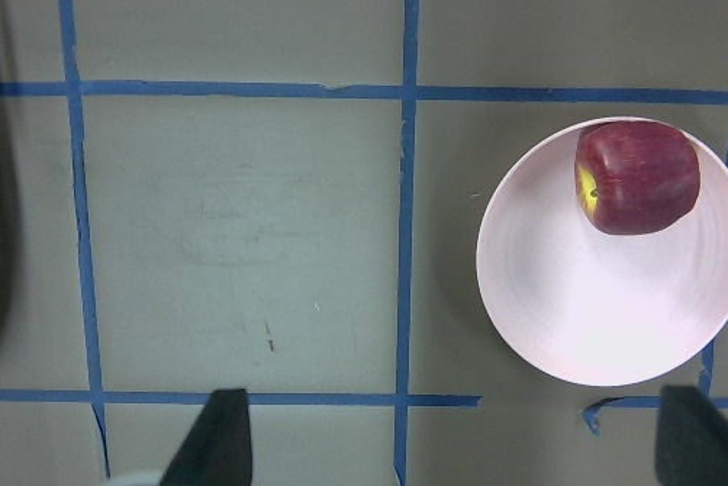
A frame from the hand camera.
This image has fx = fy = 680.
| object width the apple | 7.9 cm |
